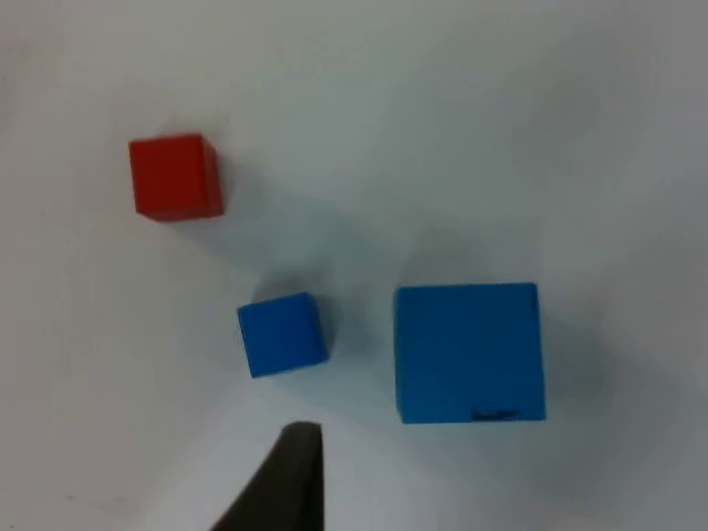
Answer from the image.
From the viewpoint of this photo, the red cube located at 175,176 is 10.6 in away.
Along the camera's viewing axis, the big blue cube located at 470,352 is 9.4 in out.
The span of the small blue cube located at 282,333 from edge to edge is 1.2 in.
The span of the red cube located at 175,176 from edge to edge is 1.5 in.
